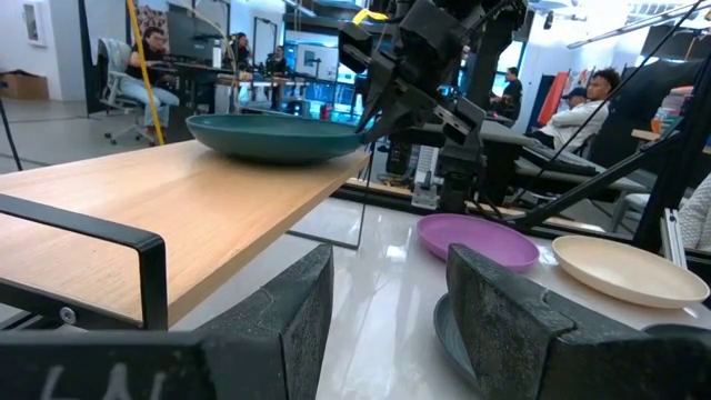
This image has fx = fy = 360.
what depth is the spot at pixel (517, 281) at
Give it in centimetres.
7.7 centimetres.

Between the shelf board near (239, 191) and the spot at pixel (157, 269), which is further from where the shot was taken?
The shelf board near (239, 191).

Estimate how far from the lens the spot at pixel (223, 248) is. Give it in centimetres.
20.0 centimetres.

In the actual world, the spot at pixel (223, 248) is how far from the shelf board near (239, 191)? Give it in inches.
3.8 inches.

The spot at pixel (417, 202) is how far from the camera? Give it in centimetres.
74.8 centimetres.

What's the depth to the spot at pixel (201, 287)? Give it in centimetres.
16.6 centimetres.

